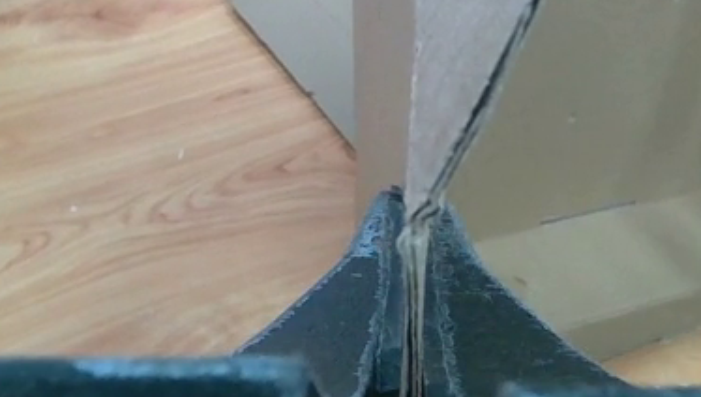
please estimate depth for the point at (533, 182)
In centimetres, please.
It's 42.9 cm away.
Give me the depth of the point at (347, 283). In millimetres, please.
Maybe 102 mm.
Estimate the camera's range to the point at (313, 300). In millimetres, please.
I'd estimate 99 mm.
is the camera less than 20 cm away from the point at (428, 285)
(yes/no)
yes
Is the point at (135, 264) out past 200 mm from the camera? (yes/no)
yes
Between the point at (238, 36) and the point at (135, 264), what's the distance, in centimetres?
Close to 18.9 cm.
